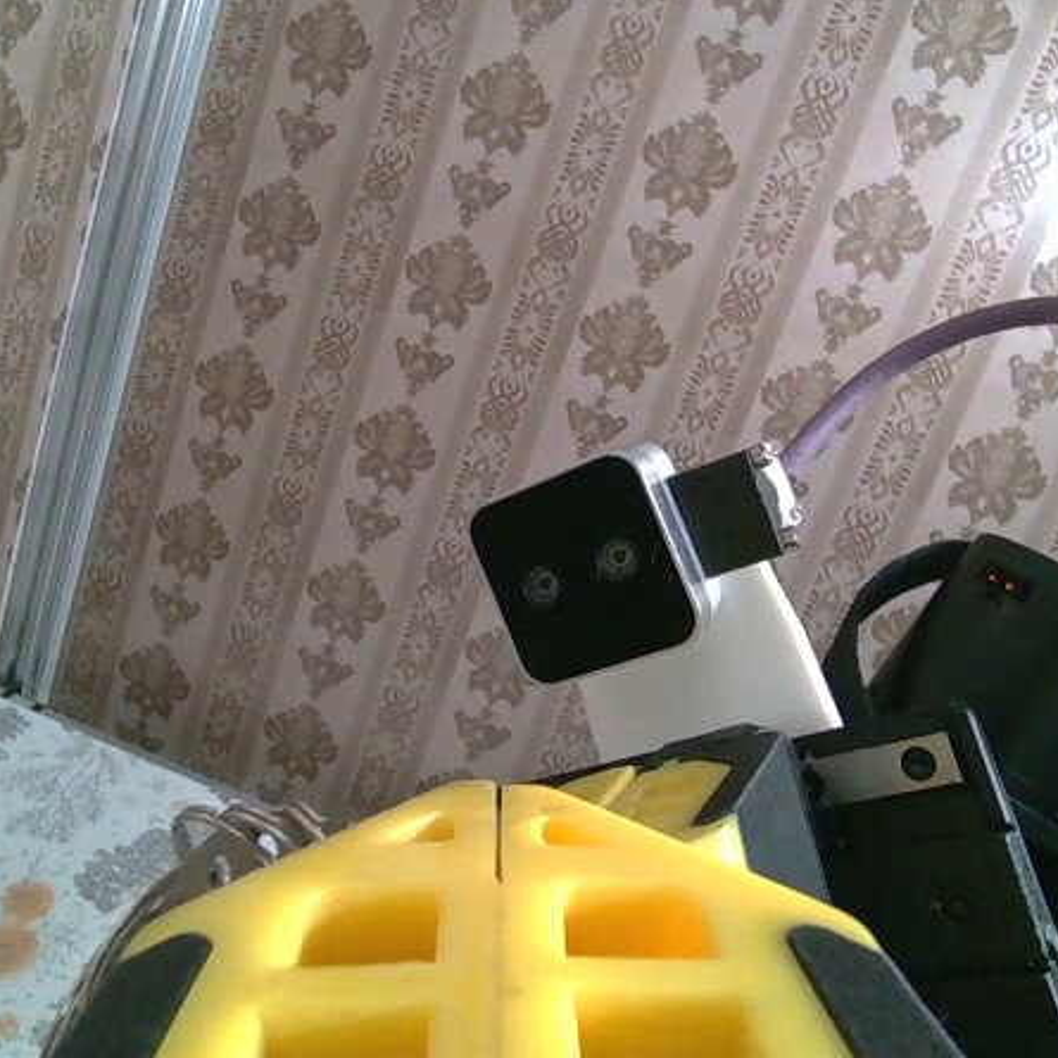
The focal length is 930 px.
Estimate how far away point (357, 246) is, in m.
0.710
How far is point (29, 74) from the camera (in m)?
0.594
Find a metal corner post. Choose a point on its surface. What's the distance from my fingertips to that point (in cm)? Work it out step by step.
Where the fingertips would meet: pixel (499, 827), depth ≈ 9.4 cm
Metal corner post: pixel (105, 369), depth ≈ 74.8 cm
Ahead = object depth - fingertip depth = 74.8 - 9.4 = 65.4 cm
Right of the fingertips ≈ -30.6 cm
Down from the fingertips ≈ -13.1 cm
Total distance = sqrt(ahead^2 + right^2 + down^2) = sqrt(65.4^2 + (-30.6)^2 + (-13.1)^2) = 73.4 cm
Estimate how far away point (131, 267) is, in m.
0.728
